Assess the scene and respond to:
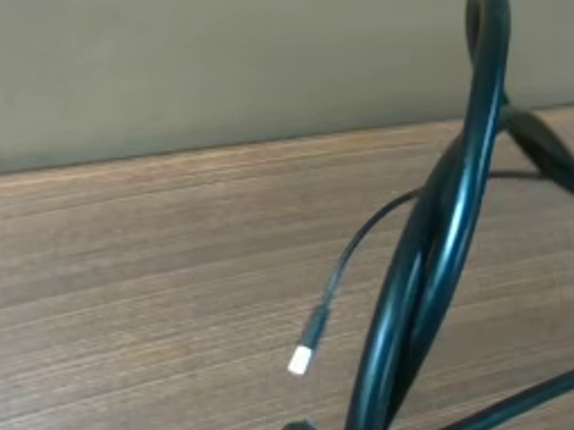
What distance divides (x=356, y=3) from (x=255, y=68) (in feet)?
0.277

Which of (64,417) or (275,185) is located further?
(275,185)

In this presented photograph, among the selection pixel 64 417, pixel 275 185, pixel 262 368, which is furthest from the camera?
pixel 275 185

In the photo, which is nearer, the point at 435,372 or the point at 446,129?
the point at 435,372

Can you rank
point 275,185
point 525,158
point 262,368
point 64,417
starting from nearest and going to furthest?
point 64,417, point 262,368, point 275,185, point 525,158

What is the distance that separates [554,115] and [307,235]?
0.861 feet

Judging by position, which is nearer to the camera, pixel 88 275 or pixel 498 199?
pixel 88 275

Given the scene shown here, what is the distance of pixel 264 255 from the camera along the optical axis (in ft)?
1.682

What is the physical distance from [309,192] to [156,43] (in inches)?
6.10

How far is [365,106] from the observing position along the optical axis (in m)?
0.582

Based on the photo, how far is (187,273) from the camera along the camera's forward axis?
49.8 centimetres

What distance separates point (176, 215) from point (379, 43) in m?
0.191

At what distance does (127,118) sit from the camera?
52.5cm

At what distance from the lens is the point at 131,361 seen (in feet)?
1.507

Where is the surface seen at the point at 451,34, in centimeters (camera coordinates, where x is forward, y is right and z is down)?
(53.7, 12.3, -13.5)

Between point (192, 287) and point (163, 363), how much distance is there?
0.186 feet

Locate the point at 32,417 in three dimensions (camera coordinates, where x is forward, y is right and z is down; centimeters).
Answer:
(43.4, -14.6, 11.7)

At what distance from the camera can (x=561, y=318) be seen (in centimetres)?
50.9

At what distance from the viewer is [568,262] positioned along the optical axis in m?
0.537

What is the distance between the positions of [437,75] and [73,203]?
29.2 cm

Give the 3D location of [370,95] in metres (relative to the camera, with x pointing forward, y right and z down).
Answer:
(0.573, 0.066, -0.094)

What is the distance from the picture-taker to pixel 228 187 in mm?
542

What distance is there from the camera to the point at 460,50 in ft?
1.817
